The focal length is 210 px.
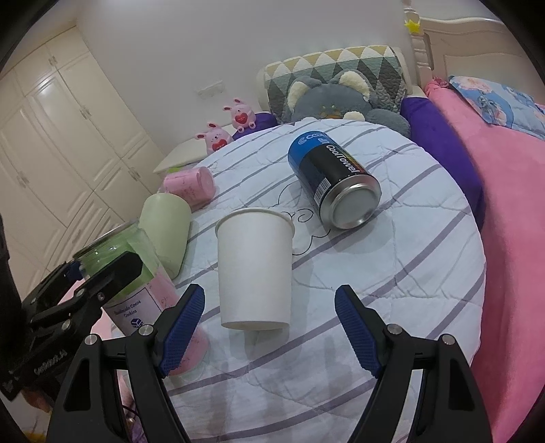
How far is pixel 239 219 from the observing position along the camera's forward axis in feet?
0.537

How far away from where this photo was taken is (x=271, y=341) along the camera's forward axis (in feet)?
0.518

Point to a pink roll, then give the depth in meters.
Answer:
[191, 183], 0.298 meters

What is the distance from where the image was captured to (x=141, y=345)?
0.198ft

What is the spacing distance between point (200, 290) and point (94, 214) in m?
1.867

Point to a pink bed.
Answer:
(503, 239)

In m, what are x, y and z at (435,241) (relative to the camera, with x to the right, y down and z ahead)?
(0.149, 0.007, 0.144)

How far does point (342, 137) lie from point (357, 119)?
0.476 meters

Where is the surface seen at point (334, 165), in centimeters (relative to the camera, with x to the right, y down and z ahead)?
(5.7, -5.9, 17.0)

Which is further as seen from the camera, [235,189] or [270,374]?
[235,189]

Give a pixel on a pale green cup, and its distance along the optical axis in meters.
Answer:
[166,228], 0.240 meters

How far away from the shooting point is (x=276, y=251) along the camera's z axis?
15.5 cm

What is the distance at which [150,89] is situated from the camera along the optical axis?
3.906 ft

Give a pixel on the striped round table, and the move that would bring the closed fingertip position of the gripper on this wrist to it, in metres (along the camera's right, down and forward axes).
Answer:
(391, 272), offset (0.101, -0.004, 0.022)

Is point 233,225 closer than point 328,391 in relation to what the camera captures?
No

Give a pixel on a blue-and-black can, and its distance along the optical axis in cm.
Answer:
[335, 181], 16.0 cm

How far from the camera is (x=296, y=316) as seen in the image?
0.164 metres

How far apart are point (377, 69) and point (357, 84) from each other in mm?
149

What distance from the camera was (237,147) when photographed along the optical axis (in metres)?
0.411

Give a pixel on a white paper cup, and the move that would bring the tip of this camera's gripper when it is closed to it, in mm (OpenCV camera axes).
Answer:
(255, 269), offset (-10, -12, 15)

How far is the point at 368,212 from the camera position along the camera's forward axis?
0.178 metres

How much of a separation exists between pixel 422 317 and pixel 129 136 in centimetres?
220.2

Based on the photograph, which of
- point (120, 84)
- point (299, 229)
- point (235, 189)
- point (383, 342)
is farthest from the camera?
point (120, 84)
